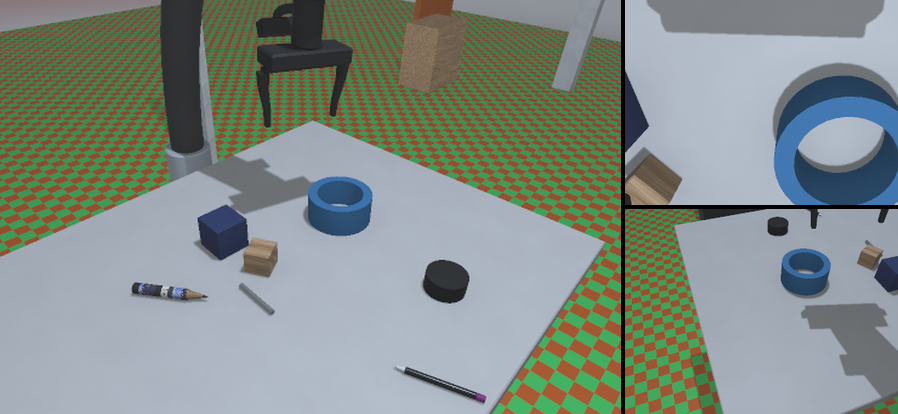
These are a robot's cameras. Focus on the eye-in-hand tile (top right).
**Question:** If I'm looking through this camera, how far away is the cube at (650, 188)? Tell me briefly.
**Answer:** That's 0.288 m.

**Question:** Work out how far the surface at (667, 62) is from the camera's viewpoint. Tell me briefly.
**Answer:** Roughly 0.286 m.

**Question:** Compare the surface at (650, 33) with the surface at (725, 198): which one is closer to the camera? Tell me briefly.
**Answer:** The surface at (650, 33) sits closer.

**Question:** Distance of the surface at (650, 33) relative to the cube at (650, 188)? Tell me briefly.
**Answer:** 0.125 m

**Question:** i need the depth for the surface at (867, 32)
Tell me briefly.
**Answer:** I'd say 0.262 m.

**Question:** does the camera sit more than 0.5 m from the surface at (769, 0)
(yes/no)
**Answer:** No.

